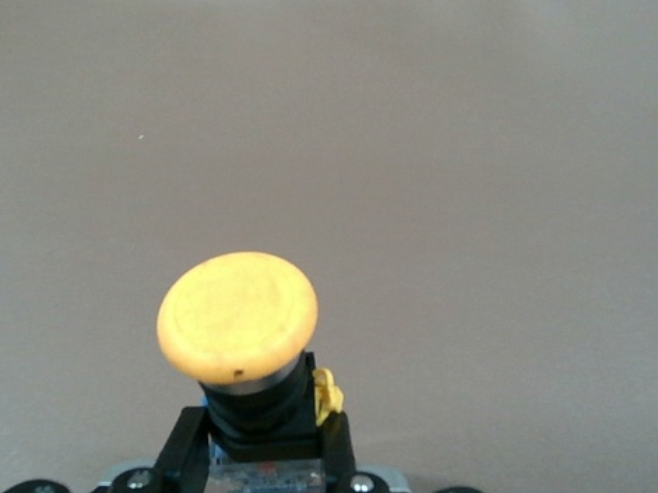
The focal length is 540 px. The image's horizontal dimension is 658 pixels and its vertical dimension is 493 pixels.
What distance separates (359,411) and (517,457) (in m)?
0.063

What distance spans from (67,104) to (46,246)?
13.9 cm

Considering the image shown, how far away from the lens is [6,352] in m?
0.243

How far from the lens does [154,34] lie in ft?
1.446

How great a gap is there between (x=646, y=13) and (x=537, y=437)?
37.7 cm

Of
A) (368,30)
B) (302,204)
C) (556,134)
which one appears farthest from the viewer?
(368,30)

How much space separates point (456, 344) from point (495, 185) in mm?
110

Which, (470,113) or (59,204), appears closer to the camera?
(59,204)

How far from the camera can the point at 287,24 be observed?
44.2 cm

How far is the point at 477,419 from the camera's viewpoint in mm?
220

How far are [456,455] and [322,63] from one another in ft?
0.964

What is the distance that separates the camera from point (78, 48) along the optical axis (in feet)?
1.407

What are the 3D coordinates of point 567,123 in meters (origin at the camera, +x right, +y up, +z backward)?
(0.149, 0.077, -0.348)

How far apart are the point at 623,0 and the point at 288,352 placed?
46.8cm

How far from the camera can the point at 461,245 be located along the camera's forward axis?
0.283m

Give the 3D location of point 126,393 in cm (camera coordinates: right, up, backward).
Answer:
(-8.8, -6.4, -22.9)

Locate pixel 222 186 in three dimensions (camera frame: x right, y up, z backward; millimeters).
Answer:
(-63, 35, -316)

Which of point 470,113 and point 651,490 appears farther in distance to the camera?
point 470,113

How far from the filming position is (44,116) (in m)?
0.368

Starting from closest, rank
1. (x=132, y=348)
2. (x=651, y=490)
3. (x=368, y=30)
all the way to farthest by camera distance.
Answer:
(x=651, y=490), (x=132, y=348), (x=368, y=30)

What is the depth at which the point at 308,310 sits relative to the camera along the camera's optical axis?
0.420 ft

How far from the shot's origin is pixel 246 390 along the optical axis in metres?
0.127

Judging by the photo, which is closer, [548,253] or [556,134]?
[548,253]
